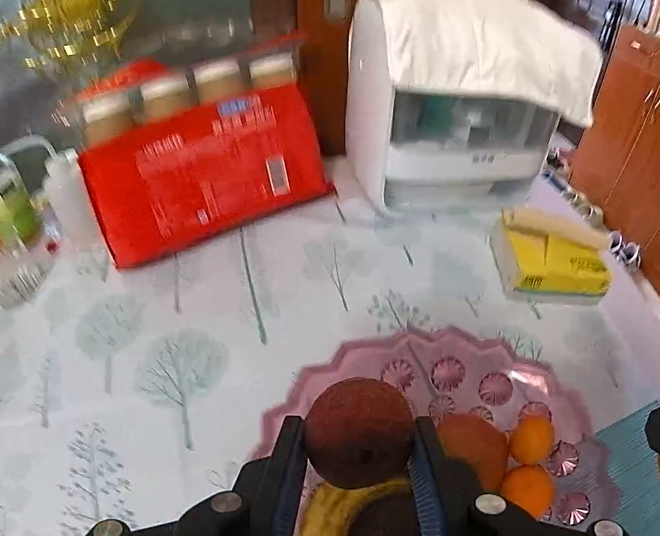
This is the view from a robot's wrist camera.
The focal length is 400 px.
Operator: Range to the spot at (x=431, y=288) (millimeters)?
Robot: Close to 433 mm.
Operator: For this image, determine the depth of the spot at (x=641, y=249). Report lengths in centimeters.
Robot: Its depth is about 153.7 cm.
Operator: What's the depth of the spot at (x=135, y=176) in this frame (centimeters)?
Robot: The spot at (x=135, y=176) sits about 39.0 cm away.
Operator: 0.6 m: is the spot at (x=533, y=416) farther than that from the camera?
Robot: Nope.
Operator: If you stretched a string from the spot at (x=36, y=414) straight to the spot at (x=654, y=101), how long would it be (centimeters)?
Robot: Looks like 224.3 cm.
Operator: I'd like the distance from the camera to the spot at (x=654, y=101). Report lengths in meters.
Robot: It's 1.264 m away.
